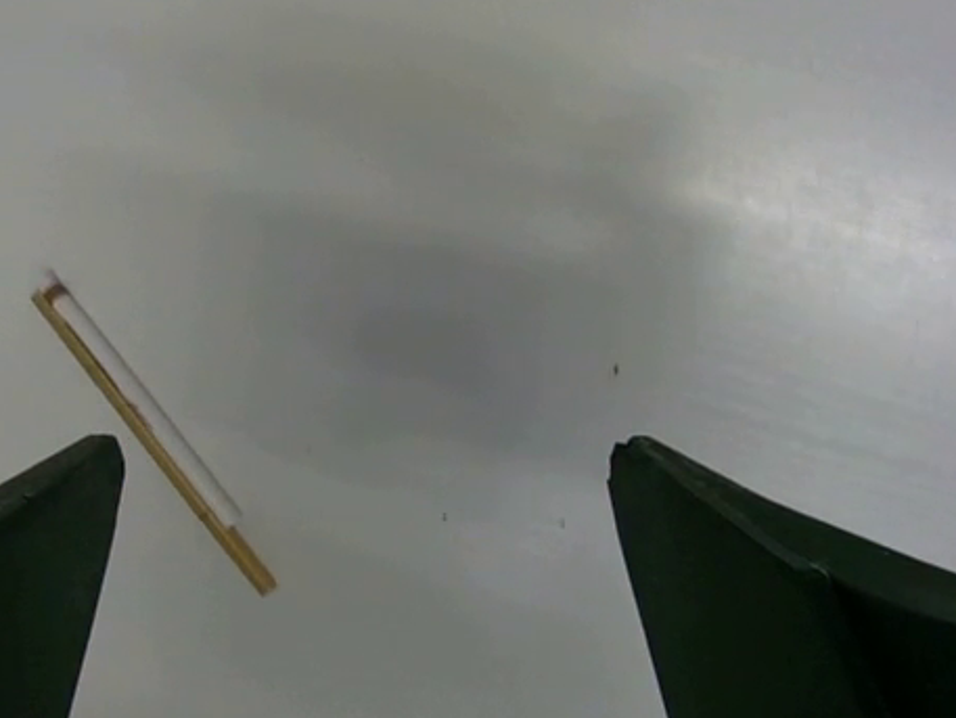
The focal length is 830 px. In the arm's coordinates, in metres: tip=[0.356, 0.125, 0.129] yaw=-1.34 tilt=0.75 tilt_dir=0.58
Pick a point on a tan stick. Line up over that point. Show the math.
Tan stick: at (226, 534)
Going straight down, the gripper lands at: (494, 327)
Error right in the picture: about -0.105 m
Error up in the picture: about -0.088 m
Picture right, in the arm's axes = (cos(yaw), sin(yaw)) = (cos(-1.34), sin(-1.34)) = (0.229, -0.973)
Picture up, in the arm's axes = (-sin(yaw), cos(yaw)) = (0.973, 0.229)
Move = error right * picture right + error up * picture up = -0.105 * (0.229, -0.973) + (-0.088) * (0.973, 0.229) = (-0.110, 0.082) m
New position = tip + move = (0.356, 0.125) + (-0.110, 0.082) = (0.246, 0.207) m
Distance to move = sqrt((-0.110)^2 + 0.082^2) = 0.137 m
Lined up to begin with (within 0.02 m)? 0.137 >= 0.02, so no
